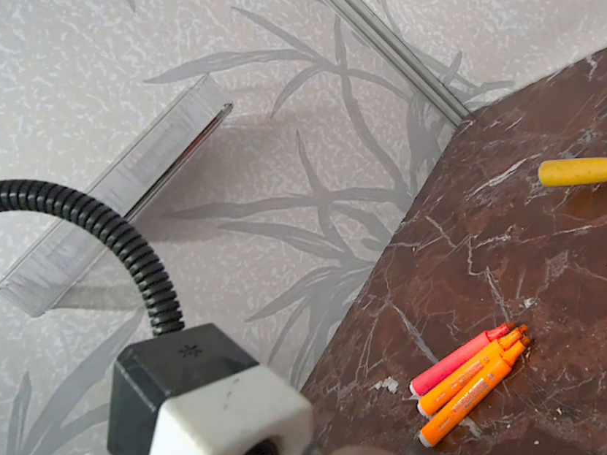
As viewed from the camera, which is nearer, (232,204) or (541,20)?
(541,20)

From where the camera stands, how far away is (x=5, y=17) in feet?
2.38

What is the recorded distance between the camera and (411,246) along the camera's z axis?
720 millimetres

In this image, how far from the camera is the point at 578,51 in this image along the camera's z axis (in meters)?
0.65

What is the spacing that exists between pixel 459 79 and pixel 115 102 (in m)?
0.58

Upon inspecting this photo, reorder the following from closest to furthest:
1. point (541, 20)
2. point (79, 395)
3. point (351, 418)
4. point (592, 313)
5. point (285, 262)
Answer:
point (592, 313) → point (351, 418) → point (541, 20) → point (79, 395) → point (285, 262)

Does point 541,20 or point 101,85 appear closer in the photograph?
point 541,20

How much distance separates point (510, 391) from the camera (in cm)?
38.9

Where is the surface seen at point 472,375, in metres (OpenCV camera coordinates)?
(0.149, 0.120, 0.425)

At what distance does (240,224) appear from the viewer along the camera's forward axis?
80.4 cm

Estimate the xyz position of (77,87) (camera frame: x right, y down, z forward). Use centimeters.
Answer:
(-32.5, -19.4, 74.7)

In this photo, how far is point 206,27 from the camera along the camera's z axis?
80.7cm

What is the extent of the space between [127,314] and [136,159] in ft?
0.71

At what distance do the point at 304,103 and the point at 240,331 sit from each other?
1.209 ft

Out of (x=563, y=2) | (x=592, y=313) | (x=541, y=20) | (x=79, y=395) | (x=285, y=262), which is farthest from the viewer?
(x=285, y=262)

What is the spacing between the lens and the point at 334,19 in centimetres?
87.3

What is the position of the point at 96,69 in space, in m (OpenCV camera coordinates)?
(-0.304, -0.223, 0.756)

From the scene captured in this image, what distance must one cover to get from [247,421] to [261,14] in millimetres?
816

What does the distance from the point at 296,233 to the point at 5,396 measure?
43.8 centimetres

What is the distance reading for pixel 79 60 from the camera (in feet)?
2.46

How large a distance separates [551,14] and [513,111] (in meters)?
0.14

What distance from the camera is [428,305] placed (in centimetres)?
58.0
